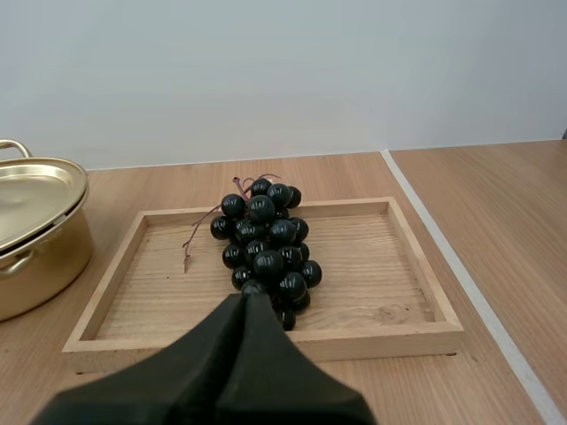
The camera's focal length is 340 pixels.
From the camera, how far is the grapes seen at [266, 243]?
About 25.5 centimeters

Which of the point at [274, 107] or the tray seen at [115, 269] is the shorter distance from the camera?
The tray seen at [115, 269]

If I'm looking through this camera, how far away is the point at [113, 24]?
About 37.6 centimeters

